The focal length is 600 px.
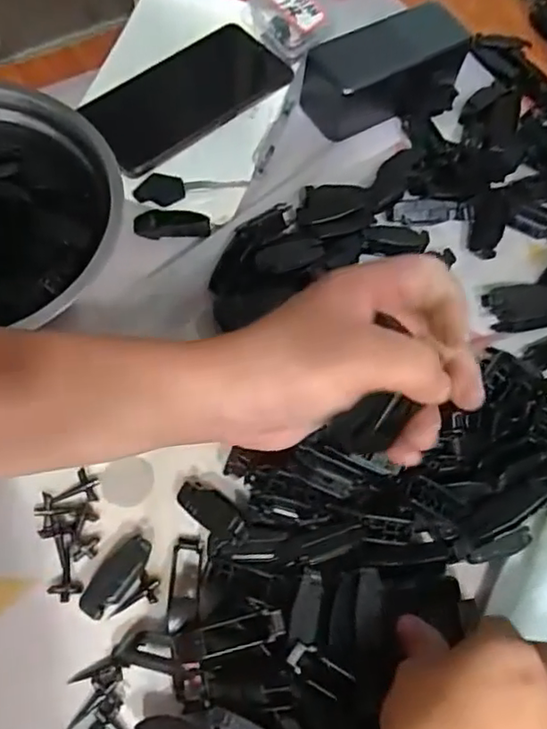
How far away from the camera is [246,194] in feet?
1.488

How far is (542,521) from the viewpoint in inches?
13.74

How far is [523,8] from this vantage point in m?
0.575

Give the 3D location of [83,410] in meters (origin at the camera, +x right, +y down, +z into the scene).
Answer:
(-0.081, 0.020, 0.250)

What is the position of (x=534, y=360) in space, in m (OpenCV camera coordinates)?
(0.175, -0.001, 0.409)

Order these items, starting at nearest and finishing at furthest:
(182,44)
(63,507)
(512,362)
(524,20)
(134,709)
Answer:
(134,709), (63,507), (512,362), (182,44), (524,20)

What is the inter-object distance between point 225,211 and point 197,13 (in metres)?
0.188

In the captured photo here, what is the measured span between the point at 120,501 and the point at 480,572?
21.9 cm

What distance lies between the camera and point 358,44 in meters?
0.482

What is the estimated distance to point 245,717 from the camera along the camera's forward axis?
276mm

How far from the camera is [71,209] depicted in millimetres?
400

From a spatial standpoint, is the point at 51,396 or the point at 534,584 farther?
the point at 534,584

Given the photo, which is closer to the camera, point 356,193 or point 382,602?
point 382,602

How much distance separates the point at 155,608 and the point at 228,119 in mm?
362

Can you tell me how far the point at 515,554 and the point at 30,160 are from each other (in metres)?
0.398

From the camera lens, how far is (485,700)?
21.8 cm

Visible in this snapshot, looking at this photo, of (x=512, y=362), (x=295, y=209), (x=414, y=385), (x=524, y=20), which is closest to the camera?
(x=414, y=385)

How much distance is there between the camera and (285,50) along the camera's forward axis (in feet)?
1.679

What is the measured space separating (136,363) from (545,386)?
0.274 metres

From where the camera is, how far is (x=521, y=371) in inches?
15.29

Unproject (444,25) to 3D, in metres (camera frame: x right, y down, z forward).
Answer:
(0.130, -0.258, 0.485)

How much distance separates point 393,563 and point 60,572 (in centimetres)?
18.6

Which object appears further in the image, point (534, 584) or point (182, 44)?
point (182, 44)
